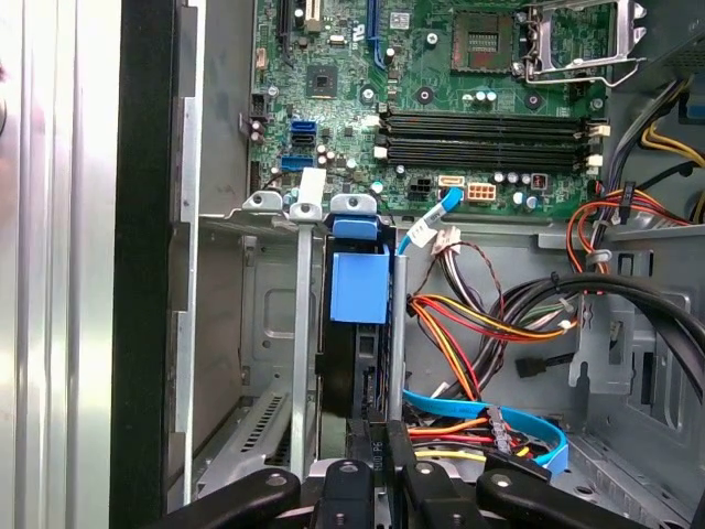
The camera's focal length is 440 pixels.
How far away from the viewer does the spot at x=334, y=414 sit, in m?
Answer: 0.170 metres or so.
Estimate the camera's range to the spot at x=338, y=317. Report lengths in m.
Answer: Estimated at 0.165 metres.
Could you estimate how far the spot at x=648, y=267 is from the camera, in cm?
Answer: I'd estimate 25.3 centimetres.
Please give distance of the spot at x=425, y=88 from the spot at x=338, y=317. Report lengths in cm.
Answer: 20.4 centimetres or so.
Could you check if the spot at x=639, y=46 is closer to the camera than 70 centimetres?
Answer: Yes
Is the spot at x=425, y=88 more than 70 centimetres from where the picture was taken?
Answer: No
